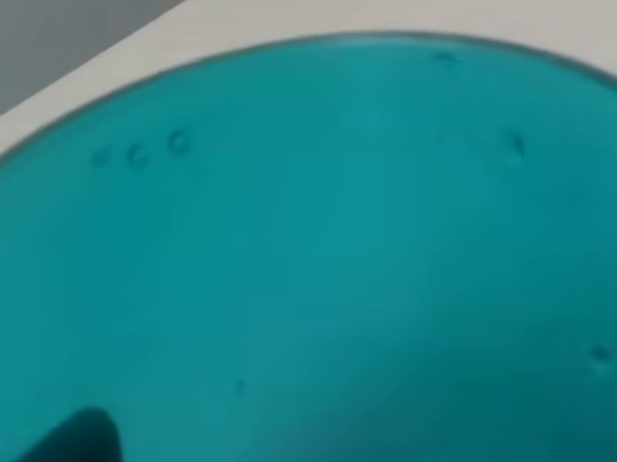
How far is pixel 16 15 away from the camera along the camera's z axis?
404 millimetres

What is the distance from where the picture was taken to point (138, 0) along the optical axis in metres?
0.445

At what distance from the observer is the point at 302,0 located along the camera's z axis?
33.0 cm

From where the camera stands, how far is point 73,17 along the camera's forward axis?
426 millimetres

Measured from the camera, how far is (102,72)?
1.056ft

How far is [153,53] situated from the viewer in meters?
0.325
